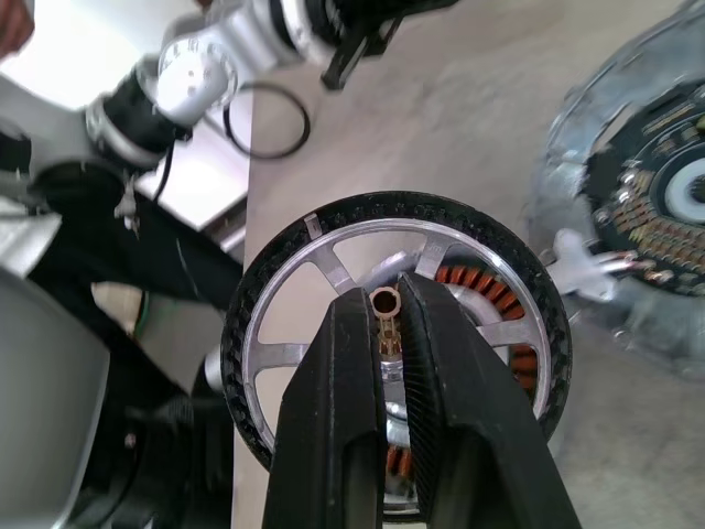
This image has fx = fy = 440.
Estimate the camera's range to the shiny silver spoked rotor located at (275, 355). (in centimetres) Estimated at 10.9 centimeters.
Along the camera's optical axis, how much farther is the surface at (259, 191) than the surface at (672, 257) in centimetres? The surface at (259, 191) sits 25.1 centimeters further back.
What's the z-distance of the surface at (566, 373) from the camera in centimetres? It's about 10.7 centimeters away.
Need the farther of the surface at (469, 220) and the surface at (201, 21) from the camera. That's the surface at (201, 21).
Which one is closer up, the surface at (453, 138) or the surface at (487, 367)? The surface at (487, 367) is the nearer one.
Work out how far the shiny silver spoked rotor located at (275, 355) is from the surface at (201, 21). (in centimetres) ~26.0 centimeters
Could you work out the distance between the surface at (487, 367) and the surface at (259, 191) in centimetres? It's about 32.6 centimeters.
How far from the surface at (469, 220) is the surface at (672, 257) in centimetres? roughly 5.7 centimeters
